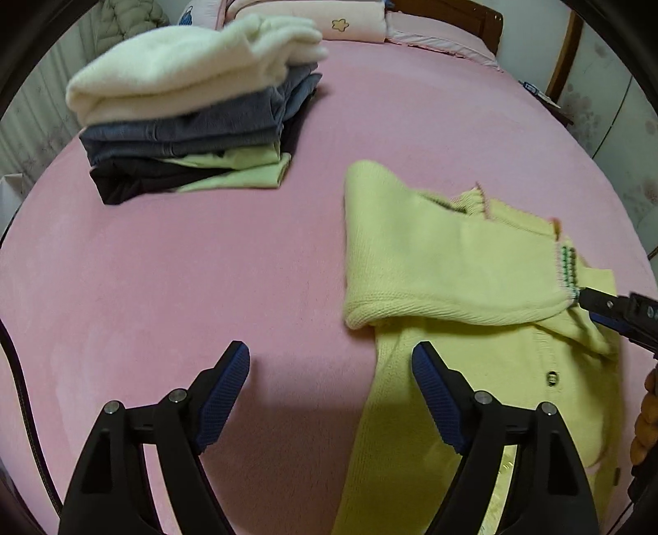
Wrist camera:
Measured point to point, the surface at (294, 440) and the surface at (351, 258) are 106mm apart.
Subtracting the depth of the surface at (294, 440) from that of the surface at (351, 258) gives 31mm.
The camera is separated from the surface at (465, 150) by 255mm.
The distance between the lens and the surface at (170, 155) is 194mm.
